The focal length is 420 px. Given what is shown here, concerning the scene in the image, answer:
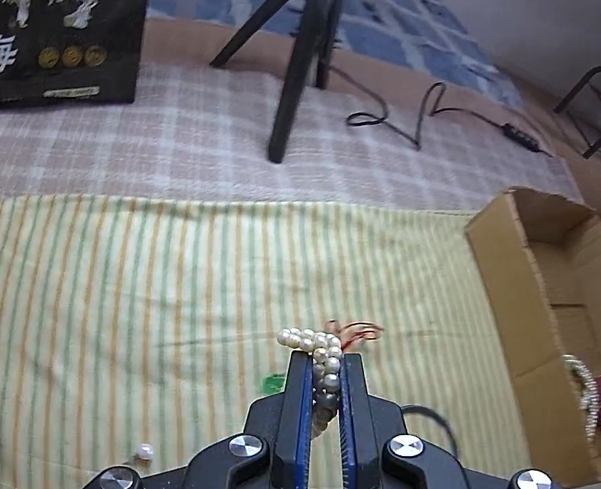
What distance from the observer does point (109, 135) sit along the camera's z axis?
29.1cm

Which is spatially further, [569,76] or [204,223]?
[569,76]

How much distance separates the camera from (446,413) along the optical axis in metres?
0.254

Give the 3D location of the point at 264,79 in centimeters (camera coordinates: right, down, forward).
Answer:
(-3.7, -16.4, 39.1)

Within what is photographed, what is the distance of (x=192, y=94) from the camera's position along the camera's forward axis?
1.139 feet

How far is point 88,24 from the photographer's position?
25.2 cm

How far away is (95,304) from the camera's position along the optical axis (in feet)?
0.718

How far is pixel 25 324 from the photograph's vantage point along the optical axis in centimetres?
19.5

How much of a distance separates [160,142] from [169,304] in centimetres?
13.6

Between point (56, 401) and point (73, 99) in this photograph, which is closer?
point (56, 401)

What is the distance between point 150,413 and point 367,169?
0.269 meters

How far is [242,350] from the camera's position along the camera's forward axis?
0.236m

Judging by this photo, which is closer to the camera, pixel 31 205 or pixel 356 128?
pixel 31 205

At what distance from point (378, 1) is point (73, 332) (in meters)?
0.796

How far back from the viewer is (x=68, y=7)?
9.31 inches

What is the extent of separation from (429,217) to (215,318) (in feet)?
0.694

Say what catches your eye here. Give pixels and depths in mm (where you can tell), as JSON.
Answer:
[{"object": "black tripod", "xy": [301, 57], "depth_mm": 306}, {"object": "black printed bag", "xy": [18, 23], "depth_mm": 226}, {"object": "cable", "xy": [425, 110]}, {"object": "white pearl necklace", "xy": [313, 345]}]

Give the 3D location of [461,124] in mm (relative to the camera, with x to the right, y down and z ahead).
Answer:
(203, -155, 487)
